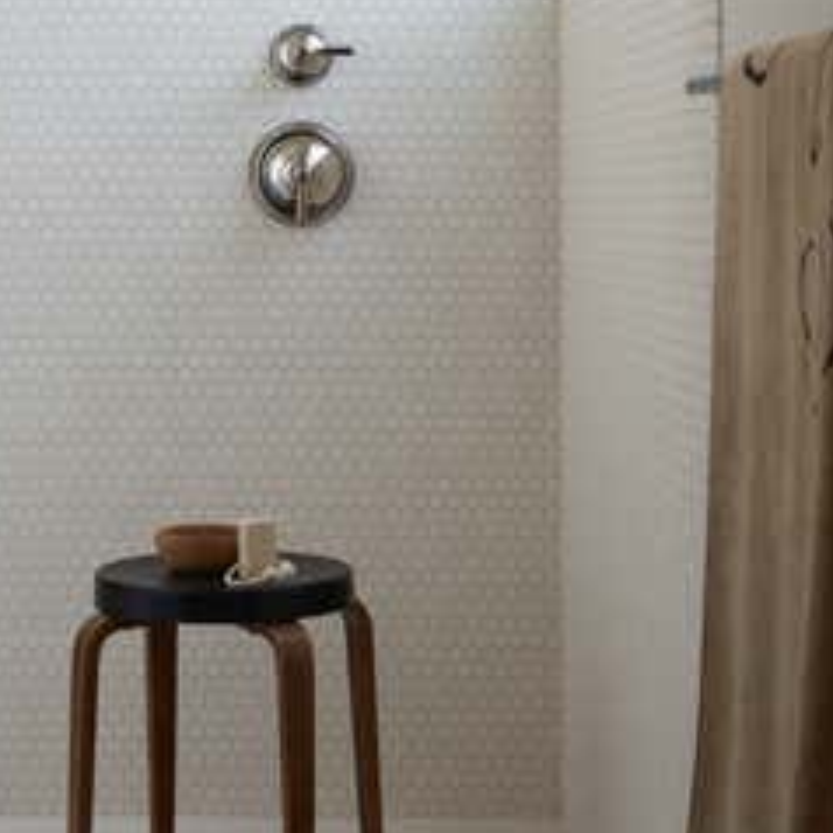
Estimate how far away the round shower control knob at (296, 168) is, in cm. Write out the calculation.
Opposite edges: (249, 172), (355, 172)
Actual size ≈ 16.2 cm
Size in pixels = 355 - 249 = 106 px
Focal length ≈ 2570 px
Depth = focal length × actual size / size in pixels = 2570 × 16.2 / 106 = 392.8 cm
